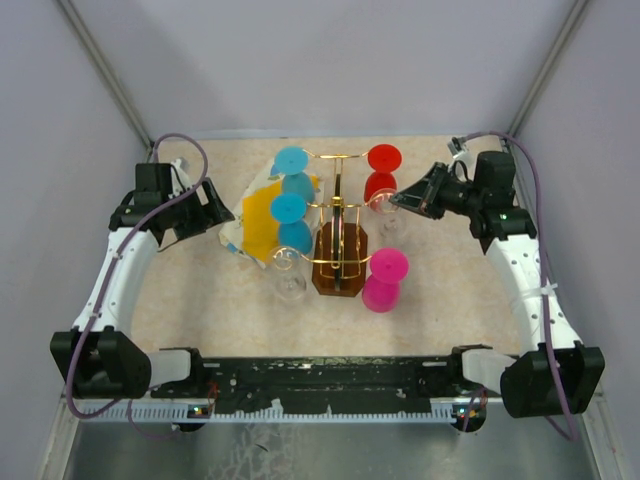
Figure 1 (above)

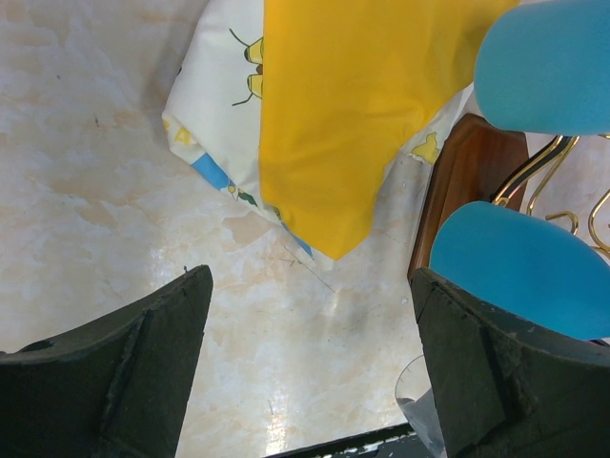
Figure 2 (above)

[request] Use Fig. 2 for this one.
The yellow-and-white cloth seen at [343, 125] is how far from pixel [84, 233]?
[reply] 210 millimeters
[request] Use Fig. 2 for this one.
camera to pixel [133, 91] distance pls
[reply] It's about 262 millimeters away.
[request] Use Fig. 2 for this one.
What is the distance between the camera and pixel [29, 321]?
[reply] The camera is 268 millimeters from pixel [29, 321].
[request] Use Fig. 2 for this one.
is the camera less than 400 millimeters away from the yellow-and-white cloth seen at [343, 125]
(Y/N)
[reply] Y
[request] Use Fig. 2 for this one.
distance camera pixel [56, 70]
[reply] That's 241 millimeters.
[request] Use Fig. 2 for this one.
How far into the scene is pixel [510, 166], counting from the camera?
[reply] Around 408 millimeters.
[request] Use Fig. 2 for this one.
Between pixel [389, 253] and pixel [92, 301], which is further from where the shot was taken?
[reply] Pixel [389, 253].
